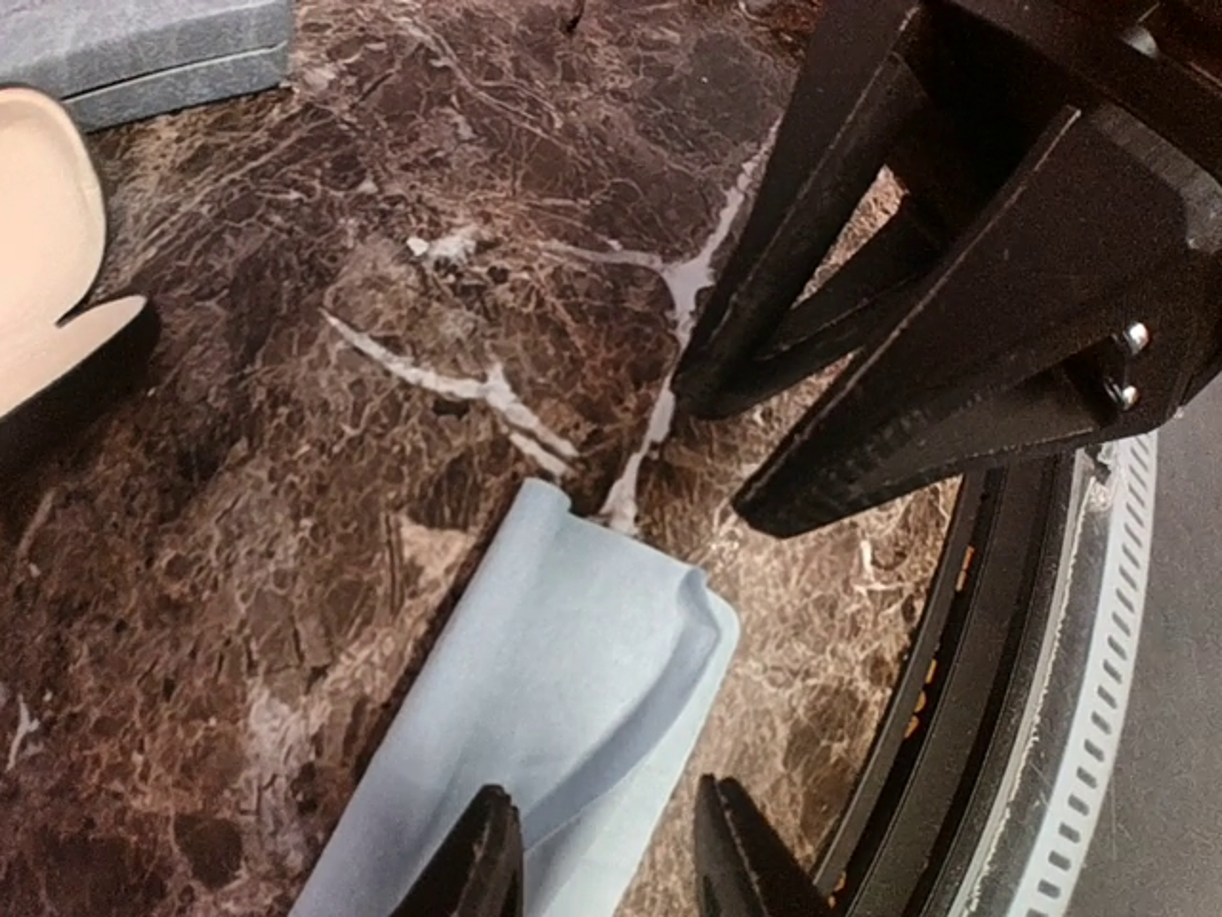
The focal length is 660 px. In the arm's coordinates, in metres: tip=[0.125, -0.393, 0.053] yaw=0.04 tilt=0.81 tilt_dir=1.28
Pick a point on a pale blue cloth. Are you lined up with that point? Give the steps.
Pale blue cloth: at (566, 686)
Spot straight below the gripper: (545, 774)
Gap right in the image ≈ 0.004 m
Gap up in the image ≈ 0.019 m
Image right, in the arm's axes = (cos(yaw), sin(yaw)) = (cos(0.04), sin(0.04)) = (0.999, 0.040)
Image up, in the arm's axes = (-sin(yaw), cos(yaw)) = (-0.040, 0.999)
Move = gap right × image right + gap up × image up = 0.004 × (0.999, 0.040) + 0.019 × (-0.040, 0.999) = (0.003, 0.019) m
New position = tip + move = (0.125, -0.393) + (0.003, 0.019) = (0.128, -0.374) m
Distance to move = √(0.003² + 0.019²) = 0.019 m
Lined up (within 0.02 m)? 0.019 < 0.02, so yes
